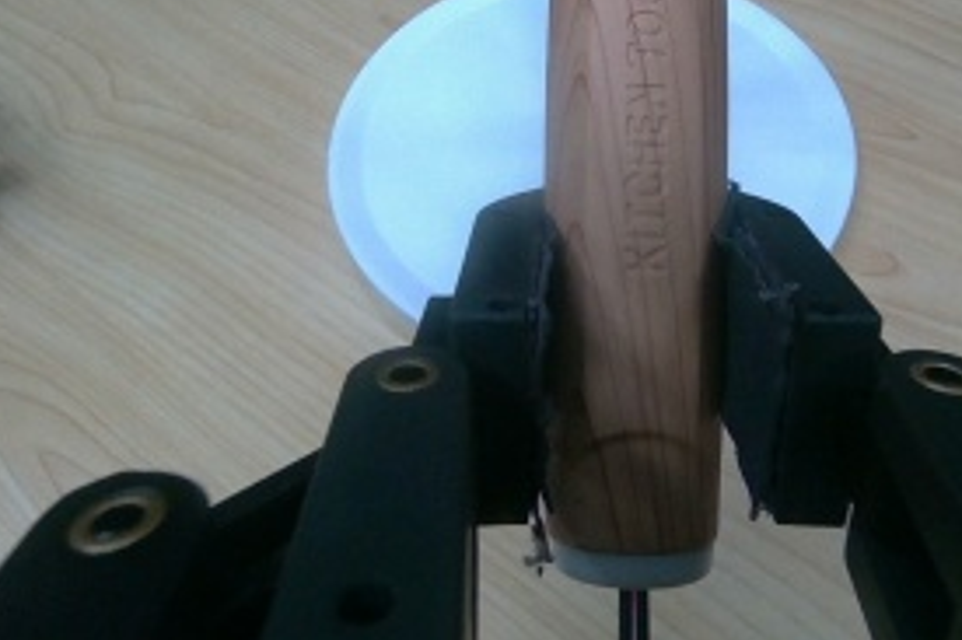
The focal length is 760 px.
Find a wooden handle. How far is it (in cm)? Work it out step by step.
Position in the image: (634, 75)
Endpoints: (547, 195), (722, 195)
Size in the image = 722 − 547 = 175 px
Real size ≈ 2.2 cm
Distance = focal length × real size ÷ size in the image = 760 × 2.2 ÷ 175 = 9.6 cm
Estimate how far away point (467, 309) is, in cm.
7.7
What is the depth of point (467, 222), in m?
0.29
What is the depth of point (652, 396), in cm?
9.2
